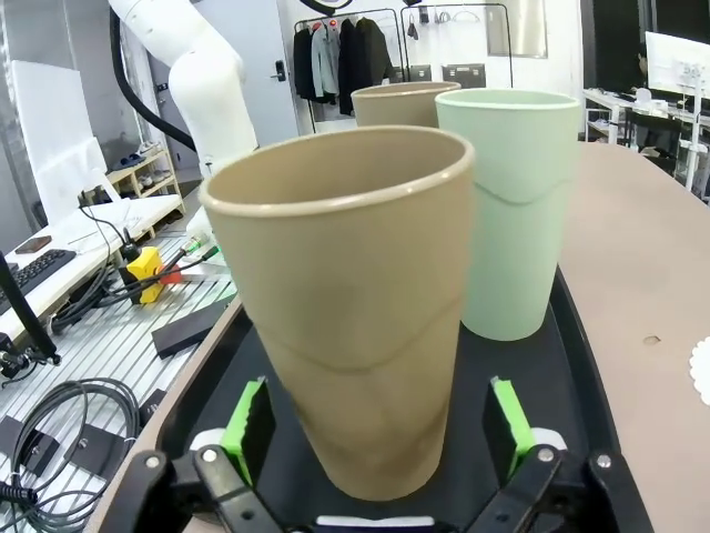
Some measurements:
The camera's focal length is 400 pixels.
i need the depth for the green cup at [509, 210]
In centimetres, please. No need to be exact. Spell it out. twenty centimetres
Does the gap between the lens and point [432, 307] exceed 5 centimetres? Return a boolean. true
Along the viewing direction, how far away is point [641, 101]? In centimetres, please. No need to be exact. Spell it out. two hundred six centimetres
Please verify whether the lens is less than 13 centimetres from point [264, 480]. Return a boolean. false
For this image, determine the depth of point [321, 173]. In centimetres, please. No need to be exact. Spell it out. sixteen centimetres
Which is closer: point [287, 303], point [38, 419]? point [287, 303]
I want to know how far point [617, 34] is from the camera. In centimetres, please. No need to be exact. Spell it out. two hundred ninety-four centimetres
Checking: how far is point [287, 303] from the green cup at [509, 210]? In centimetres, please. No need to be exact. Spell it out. fifteen centimetres
